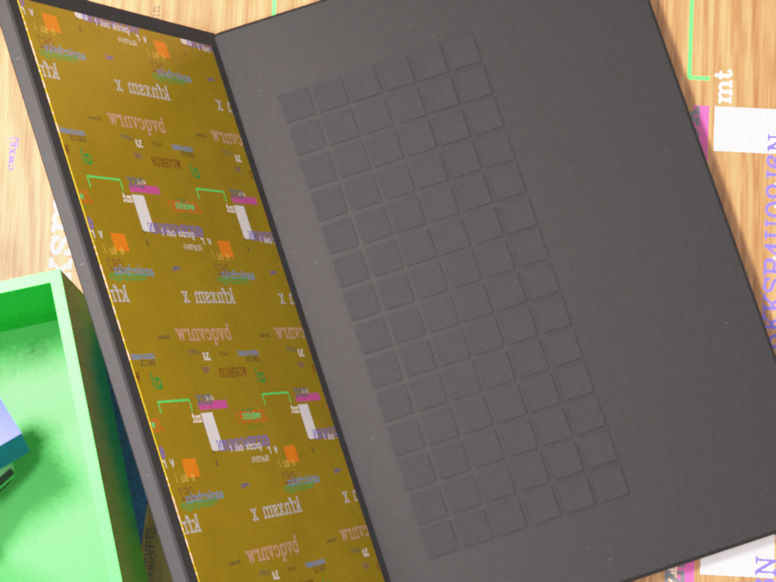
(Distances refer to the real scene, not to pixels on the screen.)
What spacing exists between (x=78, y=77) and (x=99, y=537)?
268mm

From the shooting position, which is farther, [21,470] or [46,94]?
[21,470]

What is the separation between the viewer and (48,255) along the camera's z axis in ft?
3.970

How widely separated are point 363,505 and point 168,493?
0.677 feet

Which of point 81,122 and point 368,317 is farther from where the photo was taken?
point 368,317

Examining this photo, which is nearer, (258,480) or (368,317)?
(258,480)

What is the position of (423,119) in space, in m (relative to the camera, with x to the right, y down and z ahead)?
(0.019, -0.093, 1.209)

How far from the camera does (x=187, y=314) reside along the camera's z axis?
41.95 inches

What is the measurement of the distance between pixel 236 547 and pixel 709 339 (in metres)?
0.307

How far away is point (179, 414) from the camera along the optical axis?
3.357 ft

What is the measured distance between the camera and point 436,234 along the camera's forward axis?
1198mm

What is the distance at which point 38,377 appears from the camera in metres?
1.197

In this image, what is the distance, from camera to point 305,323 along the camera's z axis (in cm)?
119.1

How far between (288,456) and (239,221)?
13.0 cm

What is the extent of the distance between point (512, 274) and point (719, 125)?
14.3 centimetres

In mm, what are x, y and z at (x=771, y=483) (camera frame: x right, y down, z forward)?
(203, 102, 1180)

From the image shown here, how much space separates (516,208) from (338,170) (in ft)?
0.324

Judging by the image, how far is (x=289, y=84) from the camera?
1.211 metres

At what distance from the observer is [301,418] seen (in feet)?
3.745

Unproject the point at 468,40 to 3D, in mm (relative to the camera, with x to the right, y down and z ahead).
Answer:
(44, -137, 1214)

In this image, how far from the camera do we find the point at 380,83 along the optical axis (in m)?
1.212
